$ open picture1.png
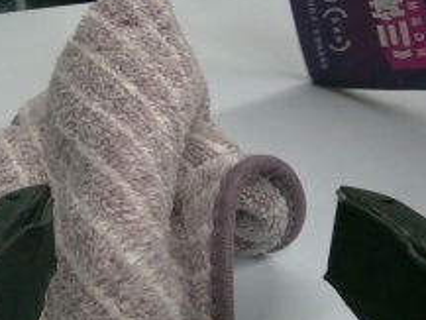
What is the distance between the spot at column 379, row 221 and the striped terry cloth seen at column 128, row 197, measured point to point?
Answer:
73 mm
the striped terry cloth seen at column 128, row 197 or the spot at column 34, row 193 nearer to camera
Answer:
the spot at column 34, row 193
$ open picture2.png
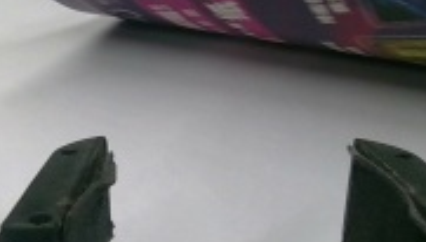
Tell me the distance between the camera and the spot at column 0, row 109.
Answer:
206 mm
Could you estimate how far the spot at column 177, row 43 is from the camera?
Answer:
242 mm
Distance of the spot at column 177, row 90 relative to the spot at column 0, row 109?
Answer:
74 mm
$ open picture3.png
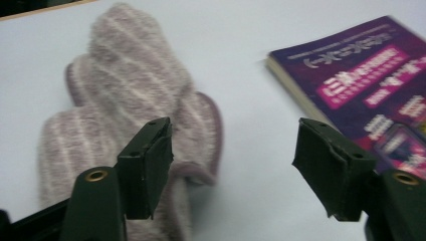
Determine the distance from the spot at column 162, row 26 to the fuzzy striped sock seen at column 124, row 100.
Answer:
156 mm
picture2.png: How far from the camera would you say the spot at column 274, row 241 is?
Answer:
167 mm
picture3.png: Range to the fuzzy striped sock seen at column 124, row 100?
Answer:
147 mm
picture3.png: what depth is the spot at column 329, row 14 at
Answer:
289 mm
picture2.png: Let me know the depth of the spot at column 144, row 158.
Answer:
190 mm
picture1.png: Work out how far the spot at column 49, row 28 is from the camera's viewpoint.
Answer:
361 mm
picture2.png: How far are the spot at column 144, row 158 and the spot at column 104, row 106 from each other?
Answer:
34 mm
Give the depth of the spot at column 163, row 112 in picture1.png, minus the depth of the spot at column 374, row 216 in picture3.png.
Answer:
90 mm
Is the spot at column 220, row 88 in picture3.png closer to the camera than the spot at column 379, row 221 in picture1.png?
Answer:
no
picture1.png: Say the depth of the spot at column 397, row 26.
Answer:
280 mm
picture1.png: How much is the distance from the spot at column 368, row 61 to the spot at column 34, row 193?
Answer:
266 mm
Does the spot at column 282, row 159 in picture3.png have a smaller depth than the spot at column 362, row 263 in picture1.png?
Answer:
no
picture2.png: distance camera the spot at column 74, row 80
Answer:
219 mm
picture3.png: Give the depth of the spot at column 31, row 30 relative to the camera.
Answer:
257 mm
